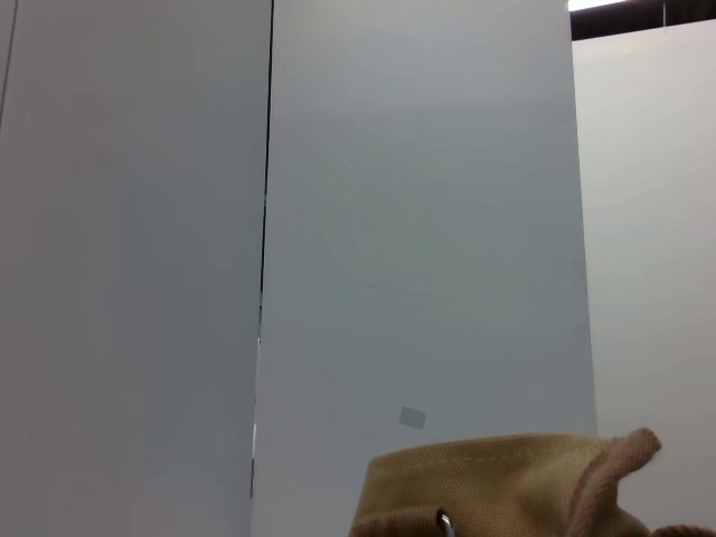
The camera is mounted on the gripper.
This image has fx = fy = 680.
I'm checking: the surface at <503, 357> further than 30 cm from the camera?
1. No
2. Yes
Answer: 2.
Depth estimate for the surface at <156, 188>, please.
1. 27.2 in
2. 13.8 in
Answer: 1.
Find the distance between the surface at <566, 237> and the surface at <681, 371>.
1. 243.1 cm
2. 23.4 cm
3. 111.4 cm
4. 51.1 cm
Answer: 3.
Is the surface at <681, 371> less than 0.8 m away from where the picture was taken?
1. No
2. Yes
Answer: 1.
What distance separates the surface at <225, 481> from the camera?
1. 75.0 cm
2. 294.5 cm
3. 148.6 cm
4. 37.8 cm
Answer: 1.
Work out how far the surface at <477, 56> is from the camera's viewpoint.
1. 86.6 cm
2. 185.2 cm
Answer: 1.
